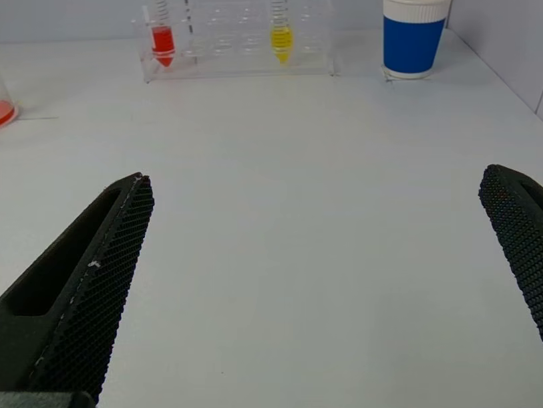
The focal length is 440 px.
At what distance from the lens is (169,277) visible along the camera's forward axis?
0.289 metres

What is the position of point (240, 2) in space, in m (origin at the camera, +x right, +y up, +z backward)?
(-0.046, 0.303, -0.651)

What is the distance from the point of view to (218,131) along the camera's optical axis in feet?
1.437

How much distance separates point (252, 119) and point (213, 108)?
2.08 inches

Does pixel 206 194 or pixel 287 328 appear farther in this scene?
pixel 206 194

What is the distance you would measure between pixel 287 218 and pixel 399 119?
189 millimetres

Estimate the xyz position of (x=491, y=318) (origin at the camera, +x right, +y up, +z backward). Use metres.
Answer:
(0.128, -0.067, -0.249)

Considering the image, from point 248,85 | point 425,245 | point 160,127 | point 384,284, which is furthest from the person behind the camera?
point 248,85

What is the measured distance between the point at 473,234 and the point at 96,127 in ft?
1.232

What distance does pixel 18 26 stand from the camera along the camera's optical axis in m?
0.685

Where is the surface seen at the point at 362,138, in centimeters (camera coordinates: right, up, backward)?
(8.7, 6.3, -41.5)

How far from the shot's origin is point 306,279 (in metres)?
0.281

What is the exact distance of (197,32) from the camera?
0.680m

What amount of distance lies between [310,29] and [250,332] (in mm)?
450

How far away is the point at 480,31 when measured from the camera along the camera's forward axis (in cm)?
55.4

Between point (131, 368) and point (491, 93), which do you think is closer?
point (131, 368)

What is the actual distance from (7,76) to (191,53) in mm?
247

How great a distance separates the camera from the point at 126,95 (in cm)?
51.5

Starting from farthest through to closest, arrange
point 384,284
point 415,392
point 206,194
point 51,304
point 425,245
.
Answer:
point 206,194 → point 425,245 → point 384,284 → point 415,392 → point 51,304

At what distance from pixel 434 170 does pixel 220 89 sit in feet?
0.886

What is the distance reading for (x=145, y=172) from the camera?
0.386m

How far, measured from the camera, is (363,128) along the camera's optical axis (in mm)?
429

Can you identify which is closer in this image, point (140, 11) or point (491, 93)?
point (491, 93)
